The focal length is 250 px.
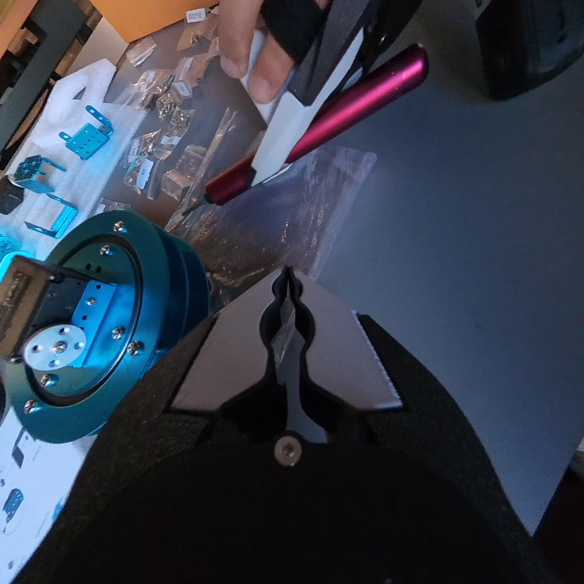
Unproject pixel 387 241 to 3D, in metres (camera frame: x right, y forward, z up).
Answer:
(0.061, 0.156, 0.032)

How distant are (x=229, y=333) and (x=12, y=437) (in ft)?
1.04

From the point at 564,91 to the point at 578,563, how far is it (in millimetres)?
231

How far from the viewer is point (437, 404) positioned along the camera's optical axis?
0.213 ft

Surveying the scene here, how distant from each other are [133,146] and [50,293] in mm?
267

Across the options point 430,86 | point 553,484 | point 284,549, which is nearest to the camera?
point 284,549

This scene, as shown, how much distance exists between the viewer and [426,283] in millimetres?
142

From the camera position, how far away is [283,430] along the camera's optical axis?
15.0 centimetres

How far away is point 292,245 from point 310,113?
0.259 ft

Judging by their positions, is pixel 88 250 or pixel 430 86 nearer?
pixel 88 250

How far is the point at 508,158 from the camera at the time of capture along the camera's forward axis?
0.14 meters

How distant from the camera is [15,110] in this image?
2.662 ft

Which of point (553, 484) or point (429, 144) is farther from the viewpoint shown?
point (429, 144)

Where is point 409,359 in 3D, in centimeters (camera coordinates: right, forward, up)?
(3.7, 7.8, -2.1)

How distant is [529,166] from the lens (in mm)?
137

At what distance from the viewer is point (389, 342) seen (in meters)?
0.08

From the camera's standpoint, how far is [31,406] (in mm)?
122

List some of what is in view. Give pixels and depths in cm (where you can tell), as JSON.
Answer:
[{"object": "grey table", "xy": [458, 252], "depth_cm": 14.0}, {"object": "printed sheet", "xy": [19, 474], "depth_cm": 22.2}, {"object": "blue round metal assembly", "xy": [104, 316], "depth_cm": 12.2}, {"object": "screwdriver", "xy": [347, 104], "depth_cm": 14.7}, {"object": "clear plastic bag", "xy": [278, 221]}, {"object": "orange box", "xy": [151, 15], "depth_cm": 32.5}]
